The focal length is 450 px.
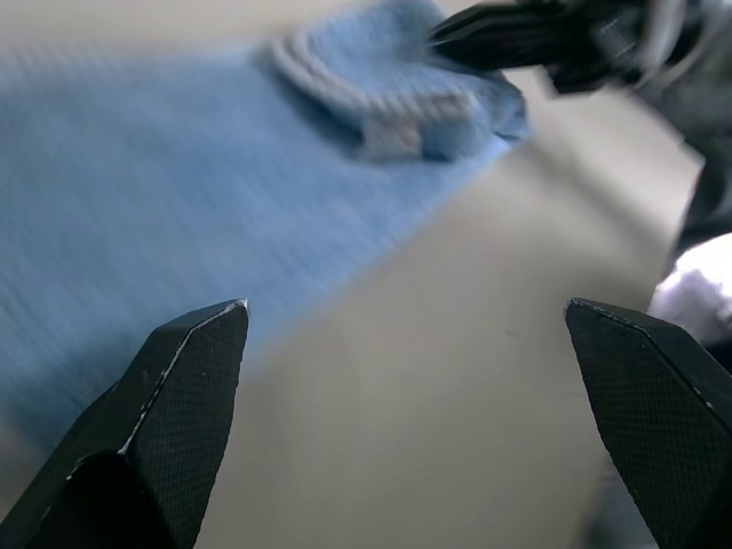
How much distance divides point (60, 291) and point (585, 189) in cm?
32.9

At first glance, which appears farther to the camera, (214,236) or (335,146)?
(335,146)

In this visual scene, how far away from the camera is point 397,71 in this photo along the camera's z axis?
243 mm

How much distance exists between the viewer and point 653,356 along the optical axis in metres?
0.070

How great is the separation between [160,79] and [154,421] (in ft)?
0.527

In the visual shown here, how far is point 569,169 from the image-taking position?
13.26 inches

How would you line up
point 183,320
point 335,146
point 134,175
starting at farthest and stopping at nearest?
1. point 335,146
2. point 134,175
3. point 183,320

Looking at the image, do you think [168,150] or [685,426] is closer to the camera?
[685,426]

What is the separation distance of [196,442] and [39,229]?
82mm

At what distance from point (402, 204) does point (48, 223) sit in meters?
0.137

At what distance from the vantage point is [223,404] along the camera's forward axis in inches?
3.32

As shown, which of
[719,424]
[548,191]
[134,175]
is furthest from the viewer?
[548,191]

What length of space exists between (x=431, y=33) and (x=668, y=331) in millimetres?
244

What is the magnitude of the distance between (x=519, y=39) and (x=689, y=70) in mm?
117

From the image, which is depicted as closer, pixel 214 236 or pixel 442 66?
pixel 214 236

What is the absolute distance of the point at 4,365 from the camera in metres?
0.095

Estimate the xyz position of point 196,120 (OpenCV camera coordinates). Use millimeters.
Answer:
(-64, -58, 168)

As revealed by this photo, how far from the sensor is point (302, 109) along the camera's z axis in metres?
0.205

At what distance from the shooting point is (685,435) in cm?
6.3

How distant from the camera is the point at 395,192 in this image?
21.0 cm

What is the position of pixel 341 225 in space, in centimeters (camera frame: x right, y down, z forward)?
(-1.0, -2.0, 18.1)

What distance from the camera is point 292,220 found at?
0.168m

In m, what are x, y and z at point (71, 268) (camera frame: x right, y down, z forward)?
(-0.075, -0.002, 0.113)
